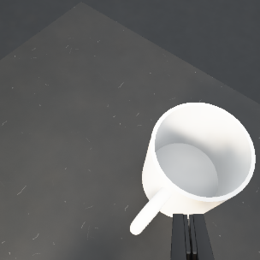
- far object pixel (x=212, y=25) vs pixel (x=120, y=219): Pixel (x=212, y=25).
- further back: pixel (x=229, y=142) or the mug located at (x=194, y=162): The mug located at (x=194, y=162).
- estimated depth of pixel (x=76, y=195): 10 inches.
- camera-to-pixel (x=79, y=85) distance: 12 inches.
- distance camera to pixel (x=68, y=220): 9 inches.
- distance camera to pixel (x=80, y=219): 9 inches.
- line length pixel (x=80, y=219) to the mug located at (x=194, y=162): 5 inches.
